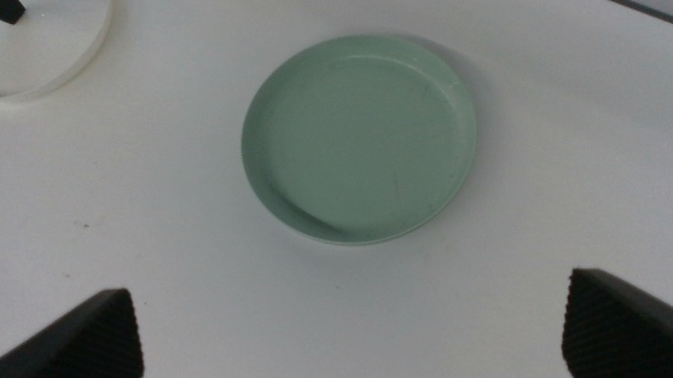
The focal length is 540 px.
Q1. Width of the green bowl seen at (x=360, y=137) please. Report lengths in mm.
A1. roughly 184 mm

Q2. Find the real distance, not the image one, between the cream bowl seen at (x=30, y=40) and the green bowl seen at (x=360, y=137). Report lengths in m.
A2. roughly 0.337 m

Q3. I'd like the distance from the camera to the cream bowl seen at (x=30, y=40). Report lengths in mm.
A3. roughly 525 mm

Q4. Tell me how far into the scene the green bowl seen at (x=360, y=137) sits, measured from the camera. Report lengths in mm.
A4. roughly 441 mm

